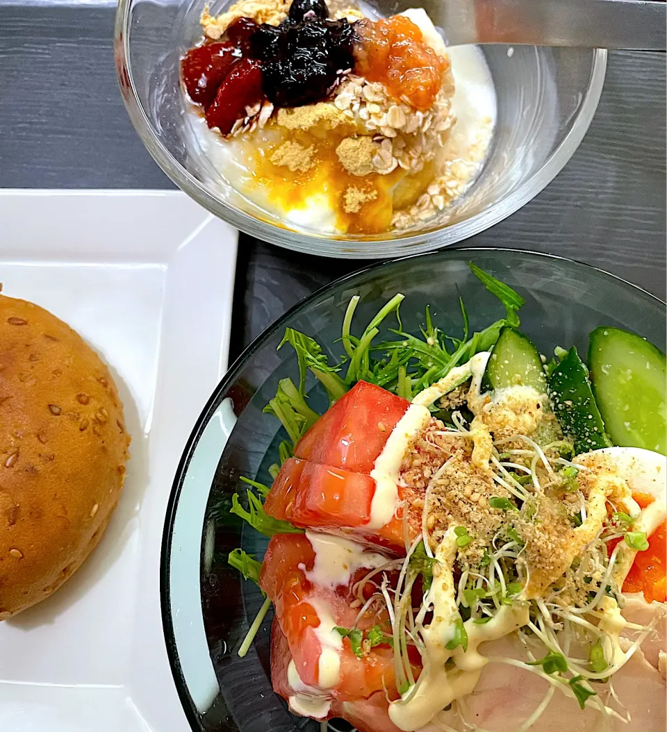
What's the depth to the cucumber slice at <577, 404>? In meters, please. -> ~0.290 m.
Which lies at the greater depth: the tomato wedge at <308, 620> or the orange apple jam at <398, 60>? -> The orange apple jam.
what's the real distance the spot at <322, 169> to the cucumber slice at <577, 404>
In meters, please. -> ~0.108 m.
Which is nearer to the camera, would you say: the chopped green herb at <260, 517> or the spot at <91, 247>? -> The chopped green herb at <260, 517>.
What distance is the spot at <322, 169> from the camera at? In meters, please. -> ~0.318 m.
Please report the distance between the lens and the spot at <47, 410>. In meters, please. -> ~0.298 m.
